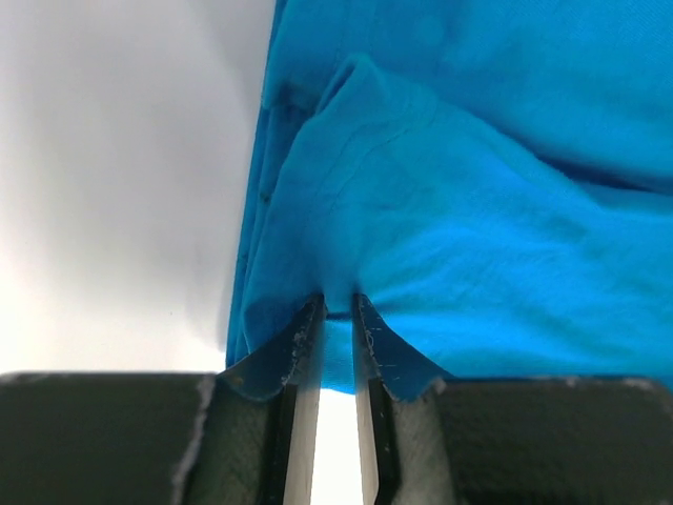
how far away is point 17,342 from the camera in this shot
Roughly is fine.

I'd estimate 14 centimetres.

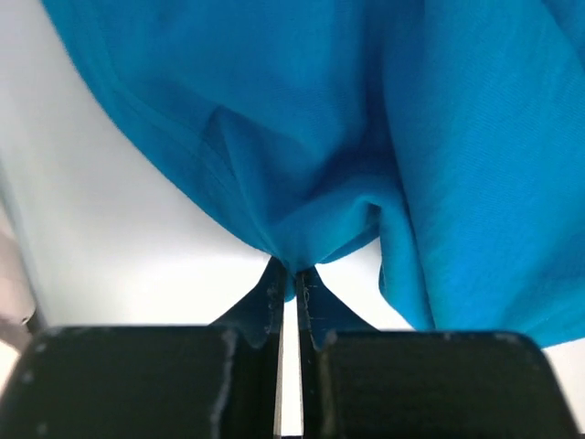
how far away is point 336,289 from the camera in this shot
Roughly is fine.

I'd estimate 17 centimetres.

